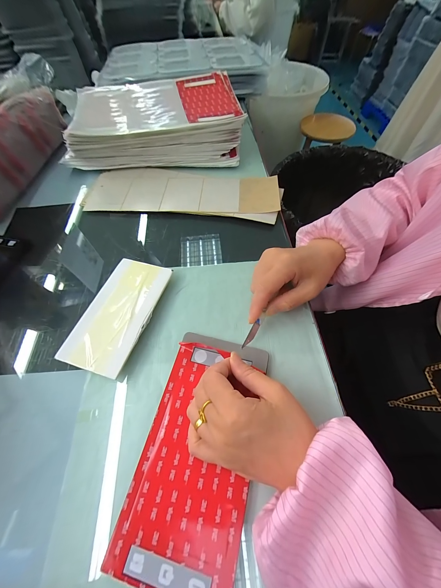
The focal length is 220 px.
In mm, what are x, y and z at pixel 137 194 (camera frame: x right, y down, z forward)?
(-152, -181, 403)

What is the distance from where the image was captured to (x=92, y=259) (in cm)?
119.7

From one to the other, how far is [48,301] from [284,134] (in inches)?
59.80

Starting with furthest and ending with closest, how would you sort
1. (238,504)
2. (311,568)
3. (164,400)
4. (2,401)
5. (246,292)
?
(2,401), (246,292), (164,400), (238,504), (311,568)

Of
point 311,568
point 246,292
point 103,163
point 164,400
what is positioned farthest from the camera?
point 103,163

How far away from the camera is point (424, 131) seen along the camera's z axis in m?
1.341

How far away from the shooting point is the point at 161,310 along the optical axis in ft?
0.938

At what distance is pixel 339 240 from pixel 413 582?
0.272 m

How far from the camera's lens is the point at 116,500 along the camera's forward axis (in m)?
0.190

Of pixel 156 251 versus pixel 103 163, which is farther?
pixel 103 163

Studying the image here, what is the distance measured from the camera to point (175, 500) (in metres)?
0.187

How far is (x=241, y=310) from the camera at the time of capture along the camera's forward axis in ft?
0.925

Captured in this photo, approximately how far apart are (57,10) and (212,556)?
1035 mm

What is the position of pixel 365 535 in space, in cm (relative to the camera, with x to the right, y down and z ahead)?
(8.5, 14.0, 12.8)

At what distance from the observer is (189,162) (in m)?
0.423

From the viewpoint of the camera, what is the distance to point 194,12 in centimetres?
100.8

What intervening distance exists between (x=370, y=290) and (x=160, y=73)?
2.223ft

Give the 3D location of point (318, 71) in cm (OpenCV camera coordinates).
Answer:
(63.5, -144.8, 143.1)

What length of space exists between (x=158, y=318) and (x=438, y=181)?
37.6cm

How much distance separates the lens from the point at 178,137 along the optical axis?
1.286ft

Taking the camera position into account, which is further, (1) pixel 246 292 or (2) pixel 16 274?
(2) pixel 16 274

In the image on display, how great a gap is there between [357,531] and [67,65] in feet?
3.277

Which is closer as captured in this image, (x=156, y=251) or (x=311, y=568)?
(x=311, y=568)
